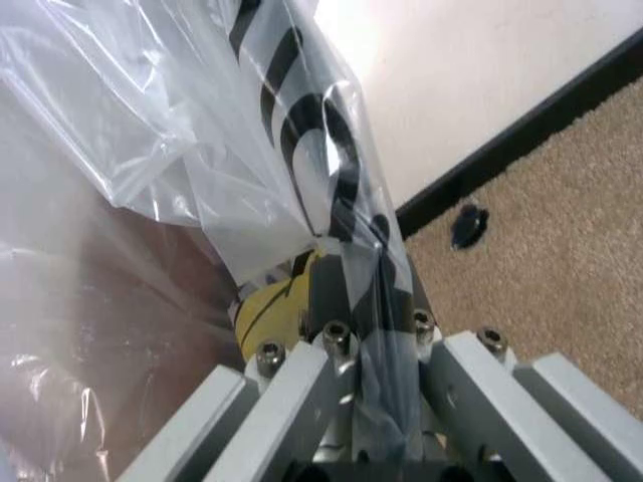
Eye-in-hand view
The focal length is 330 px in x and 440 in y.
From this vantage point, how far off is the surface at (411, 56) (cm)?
36.9 centimetres
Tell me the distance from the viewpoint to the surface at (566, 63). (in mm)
393 millimetres
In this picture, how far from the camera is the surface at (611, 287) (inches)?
13.1 inches
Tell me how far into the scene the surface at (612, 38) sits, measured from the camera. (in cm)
38.2 centimetres
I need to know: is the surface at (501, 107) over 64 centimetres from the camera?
No
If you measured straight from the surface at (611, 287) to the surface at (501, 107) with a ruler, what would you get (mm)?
197 millimetres
